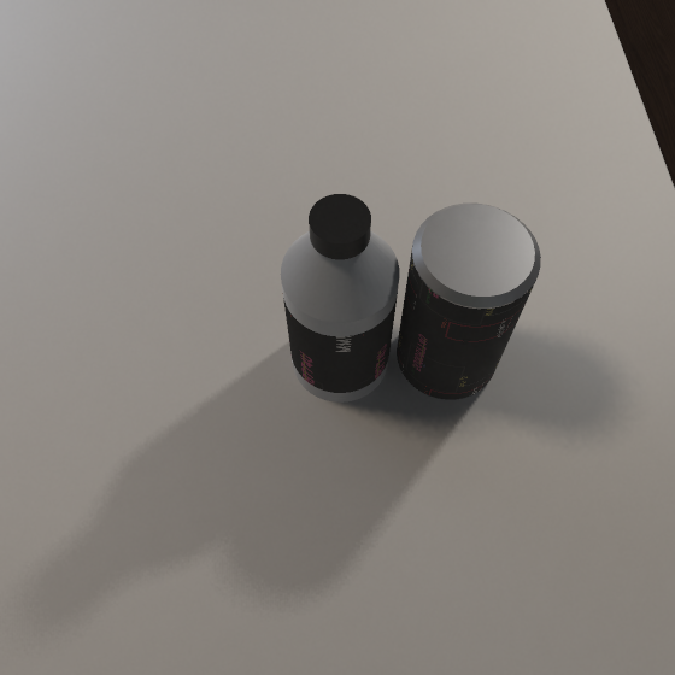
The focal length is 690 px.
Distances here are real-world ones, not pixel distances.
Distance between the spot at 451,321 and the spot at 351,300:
5.4 cm
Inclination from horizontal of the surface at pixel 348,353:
90°
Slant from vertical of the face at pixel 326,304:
33°
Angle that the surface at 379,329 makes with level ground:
90°
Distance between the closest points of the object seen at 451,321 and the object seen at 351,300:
0.5 cm
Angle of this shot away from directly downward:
29°
